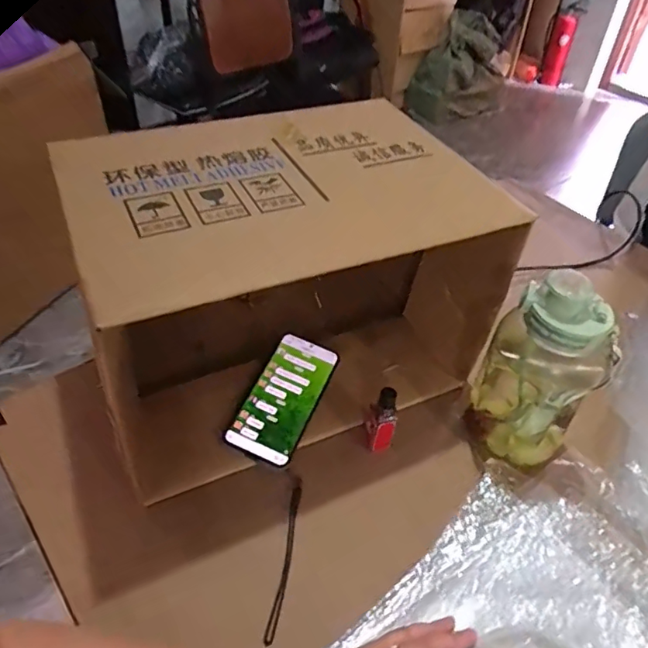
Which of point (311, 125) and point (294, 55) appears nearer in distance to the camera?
point (311, 125)

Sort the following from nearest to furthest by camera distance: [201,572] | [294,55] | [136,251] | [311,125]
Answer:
[201,572] < [311,125] < [136,251] < [294,55]

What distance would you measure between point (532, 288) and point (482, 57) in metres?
2.469

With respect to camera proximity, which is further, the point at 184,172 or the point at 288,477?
the point at 288,477

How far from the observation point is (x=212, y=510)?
537mm

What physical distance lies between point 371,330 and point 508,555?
0.291m

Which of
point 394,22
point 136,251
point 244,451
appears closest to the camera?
point 244,451

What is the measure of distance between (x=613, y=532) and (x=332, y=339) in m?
0.358

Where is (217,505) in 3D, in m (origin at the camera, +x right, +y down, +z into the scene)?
(-0.107, 0.183, 0.541)

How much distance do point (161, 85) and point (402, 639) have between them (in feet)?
5.995

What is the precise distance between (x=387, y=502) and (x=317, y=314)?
230 millimetres

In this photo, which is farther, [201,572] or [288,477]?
[288,477]

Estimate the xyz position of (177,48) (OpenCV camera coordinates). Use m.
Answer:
(-0.478, -0.901, 1.755)

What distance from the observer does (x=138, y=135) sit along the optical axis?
0.575 m

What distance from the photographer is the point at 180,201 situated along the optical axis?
46.6 centimetres

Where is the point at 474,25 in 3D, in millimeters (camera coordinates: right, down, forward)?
(676, -1336, 2408)

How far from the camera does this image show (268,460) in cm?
55.1

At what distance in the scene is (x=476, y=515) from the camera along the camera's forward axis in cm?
52.0

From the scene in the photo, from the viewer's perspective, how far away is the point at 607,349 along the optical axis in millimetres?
497

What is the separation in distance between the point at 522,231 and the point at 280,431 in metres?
0.314

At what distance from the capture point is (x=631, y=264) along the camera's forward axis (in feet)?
2.839

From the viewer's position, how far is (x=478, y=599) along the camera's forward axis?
0.475 metres

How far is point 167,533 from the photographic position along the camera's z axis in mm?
524
